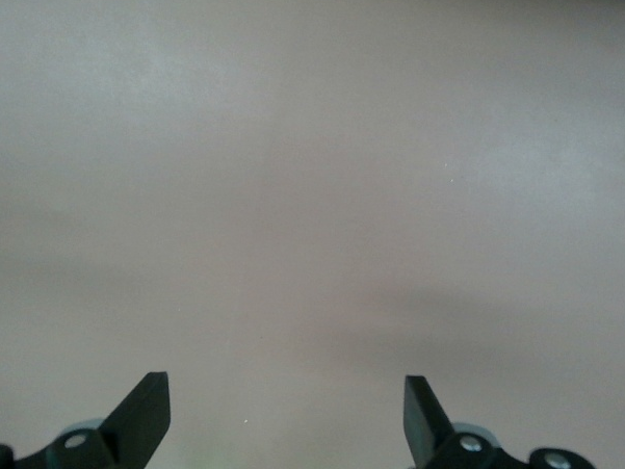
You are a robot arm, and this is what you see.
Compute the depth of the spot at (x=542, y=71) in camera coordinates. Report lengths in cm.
53.9 centimeters
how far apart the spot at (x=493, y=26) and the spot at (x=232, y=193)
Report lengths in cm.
41.7 centimeters
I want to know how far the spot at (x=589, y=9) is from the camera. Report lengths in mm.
527 millimeters
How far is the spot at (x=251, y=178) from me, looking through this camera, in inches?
22.1 inches
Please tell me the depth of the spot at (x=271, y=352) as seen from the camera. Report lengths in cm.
60.0 centimeters
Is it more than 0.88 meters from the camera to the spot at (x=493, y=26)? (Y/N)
N
